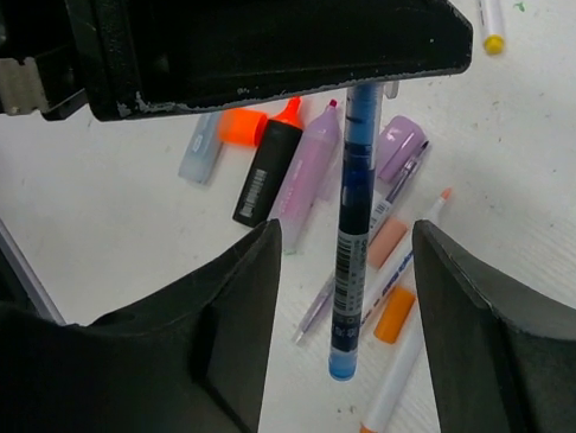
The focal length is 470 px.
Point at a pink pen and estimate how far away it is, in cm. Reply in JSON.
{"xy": [309, 165], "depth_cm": 30.2}
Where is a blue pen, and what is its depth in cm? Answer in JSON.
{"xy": [365, 97], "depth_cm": 12.2}
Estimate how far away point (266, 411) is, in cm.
27.6
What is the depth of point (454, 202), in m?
0.276
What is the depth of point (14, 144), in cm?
43.1
